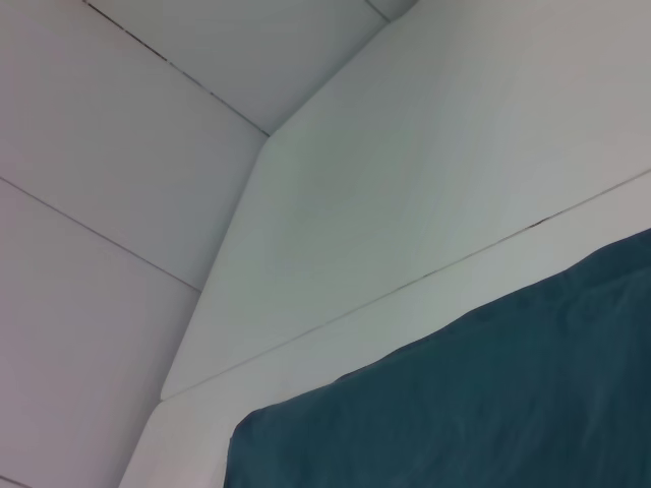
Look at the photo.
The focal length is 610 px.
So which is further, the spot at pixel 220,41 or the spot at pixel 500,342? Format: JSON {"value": "spot at pixel 220,41"}
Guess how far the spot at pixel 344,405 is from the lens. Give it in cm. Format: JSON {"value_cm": 51.8}
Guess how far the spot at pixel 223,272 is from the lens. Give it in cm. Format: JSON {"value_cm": 103.6}
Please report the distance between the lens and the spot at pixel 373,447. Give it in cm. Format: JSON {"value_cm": 45.6}
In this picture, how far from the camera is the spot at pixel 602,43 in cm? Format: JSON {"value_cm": 50.5}
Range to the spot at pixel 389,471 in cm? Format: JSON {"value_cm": 42.9}
